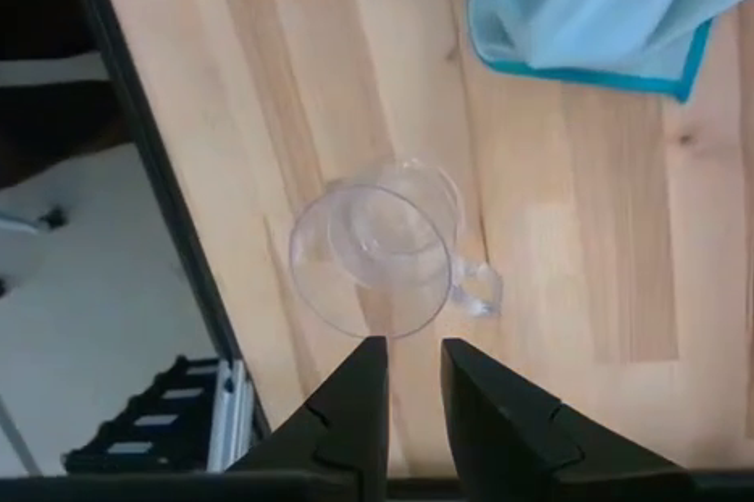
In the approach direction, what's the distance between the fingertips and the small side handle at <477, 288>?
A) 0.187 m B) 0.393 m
A)
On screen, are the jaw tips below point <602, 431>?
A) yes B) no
B)
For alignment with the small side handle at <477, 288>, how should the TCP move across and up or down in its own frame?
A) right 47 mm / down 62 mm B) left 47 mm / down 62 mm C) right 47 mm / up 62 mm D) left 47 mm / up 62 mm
A)
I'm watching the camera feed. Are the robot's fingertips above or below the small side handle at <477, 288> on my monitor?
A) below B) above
A)
